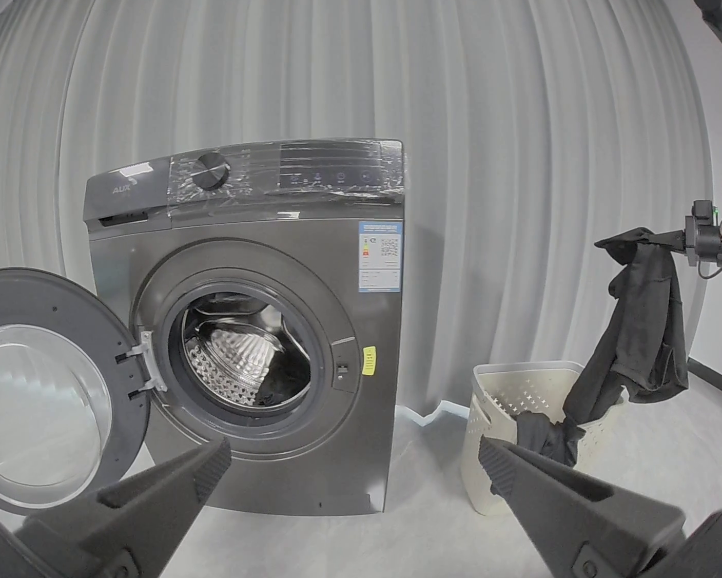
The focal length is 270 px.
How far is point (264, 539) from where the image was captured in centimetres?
46.7

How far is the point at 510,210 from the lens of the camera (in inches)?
31.87

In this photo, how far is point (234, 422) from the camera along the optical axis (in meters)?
0.482

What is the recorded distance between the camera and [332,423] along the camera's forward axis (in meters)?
0.482

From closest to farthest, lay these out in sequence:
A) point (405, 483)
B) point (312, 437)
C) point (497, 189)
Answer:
point (312, 437), point (405, 483), point (497, 189)

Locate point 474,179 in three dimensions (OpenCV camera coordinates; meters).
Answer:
(0.387, -0.376, 0.845)

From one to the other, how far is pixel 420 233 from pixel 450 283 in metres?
0.195

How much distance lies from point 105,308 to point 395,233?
0.514 m

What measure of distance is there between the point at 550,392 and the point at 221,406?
3.047 feet

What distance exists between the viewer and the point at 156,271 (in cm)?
39.7

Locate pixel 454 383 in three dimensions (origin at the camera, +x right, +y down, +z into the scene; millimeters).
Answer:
(383, 379, 1008)

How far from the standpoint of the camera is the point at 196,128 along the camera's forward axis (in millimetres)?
715

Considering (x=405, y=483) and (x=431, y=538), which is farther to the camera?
(x=405, y=483)

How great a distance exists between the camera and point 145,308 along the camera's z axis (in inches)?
16.17

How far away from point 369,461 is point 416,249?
0.658 meters

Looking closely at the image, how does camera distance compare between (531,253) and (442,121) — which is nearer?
(442,121)

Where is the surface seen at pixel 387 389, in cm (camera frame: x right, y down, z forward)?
(4.9, 18.5, 46.7)

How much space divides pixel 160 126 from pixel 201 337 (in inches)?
30.24

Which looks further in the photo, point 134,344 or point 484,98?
point 484,98

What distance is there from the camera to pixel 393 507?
587mm

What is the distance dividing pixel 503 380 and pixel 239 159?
82.4 centimetres

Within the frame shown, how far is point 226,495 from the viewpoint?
1.677 feet

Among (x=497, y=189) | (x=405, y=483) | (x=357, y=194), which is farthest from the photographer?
(x=497, y=189)
